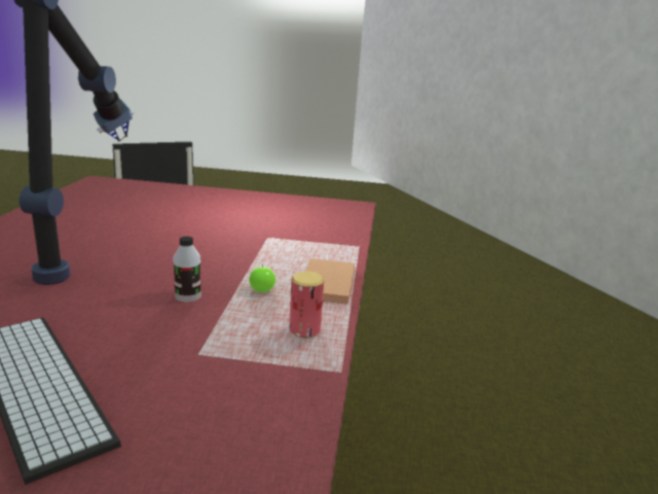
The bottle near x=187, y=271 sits 120 cm from the camera.
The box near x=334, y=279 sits 134 cm from the camera.
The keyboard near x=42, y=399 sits 85 cm from the camera.
